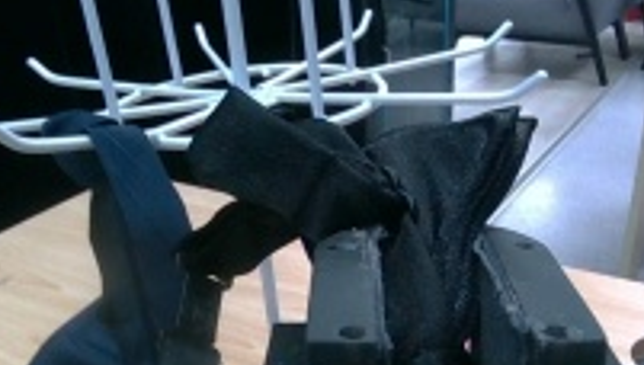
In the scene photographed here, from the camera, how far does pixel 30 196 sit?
3.823 ft

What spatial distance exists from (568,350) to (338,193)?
4.7 centimetres

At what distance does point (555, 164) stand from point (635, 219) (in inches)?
30.92

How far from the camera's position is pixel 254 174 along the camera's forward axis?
11.3 cm

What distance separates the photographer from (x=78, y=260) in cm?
57.3

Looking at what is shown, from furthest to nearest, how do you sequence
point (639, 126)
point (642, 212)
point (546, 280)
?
point (639, 126) > point (642, 212) > point (546, 280)

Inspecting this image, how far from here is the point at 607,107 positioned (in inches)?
108.43

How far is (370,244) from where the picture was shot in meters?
0.098

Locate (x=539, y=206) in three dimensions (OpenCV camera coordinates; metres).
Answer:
(0.638, 0.071, 1.998)

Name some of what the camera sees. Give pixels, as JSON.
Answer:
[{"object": "bow tie", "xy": [286, 164]}, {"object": "rack", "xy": [222, 75]}]

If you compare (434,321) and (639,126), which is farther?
(639,126)

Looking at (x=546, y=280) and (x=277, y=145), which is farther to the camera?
(x=277, y=145)

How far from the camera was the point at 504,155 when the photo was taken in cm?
10.9

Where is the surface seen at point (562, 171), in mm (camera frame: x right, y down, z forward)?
(781, -35, 2224)

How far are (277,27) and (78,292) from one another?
3.228 feet

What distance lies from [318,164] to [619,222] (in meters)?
1.957

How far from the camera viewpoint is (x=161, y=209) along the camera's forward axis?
0.193 m

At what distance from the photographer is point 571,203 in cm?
201.0
